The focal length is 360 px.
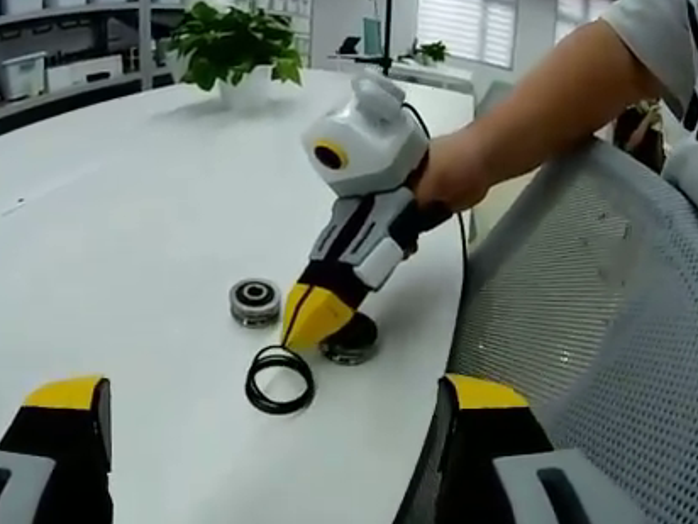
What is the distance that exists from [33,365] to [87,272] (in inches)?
4.87

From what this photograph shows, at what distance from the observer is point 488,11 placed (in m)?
4.10

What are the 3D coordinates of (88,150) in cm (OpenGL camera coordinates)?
(-51.8, 21.6, -55.8)

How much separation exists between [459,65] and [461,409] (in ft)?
18.68

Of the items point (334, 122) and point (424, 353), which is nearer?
point (334, 122)

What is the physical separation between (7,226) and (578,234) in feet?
2.11

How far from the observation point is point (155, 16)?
2.10 meters

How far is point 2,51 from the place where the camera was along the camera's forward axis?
3.988 feet

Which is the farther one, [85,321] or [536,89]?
[536,89]

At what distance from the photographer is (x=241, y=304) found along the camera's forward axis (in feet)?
0.87

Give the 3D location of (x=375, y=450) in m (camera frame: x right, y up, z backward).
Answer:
(0.020, -0.118, -0.205)

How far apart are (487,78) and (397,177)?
5543 millimetres

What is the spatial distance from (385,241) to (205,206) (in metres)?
0.28

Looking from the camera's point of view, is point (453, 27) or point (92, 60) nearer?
point (92, 60)

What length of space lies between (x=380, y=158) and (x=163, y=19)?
10.416 feet

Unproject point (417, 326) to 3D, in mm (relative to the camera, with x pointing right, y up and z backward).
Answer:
(59, -55, -302)

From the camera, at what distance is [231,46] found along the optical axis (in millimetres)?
728

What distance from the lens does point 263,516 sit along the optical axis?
6.24 inches

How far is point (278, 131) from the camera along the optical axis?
0.73 metres

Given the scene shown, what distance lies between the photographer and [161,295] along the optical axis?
28.3 cm

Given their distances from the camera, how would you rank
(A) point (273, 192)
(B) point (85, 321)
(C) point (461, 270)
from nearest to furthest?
1. (B) point (85, 321)
2. (C) point (461, 270)
3. (A) point (273, 192)

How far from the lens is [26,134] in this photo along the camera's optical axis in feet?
2.06

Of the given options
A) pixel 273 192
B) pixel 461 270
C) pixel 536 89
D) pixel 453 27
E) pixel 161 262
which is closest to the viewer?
pixel 536 89
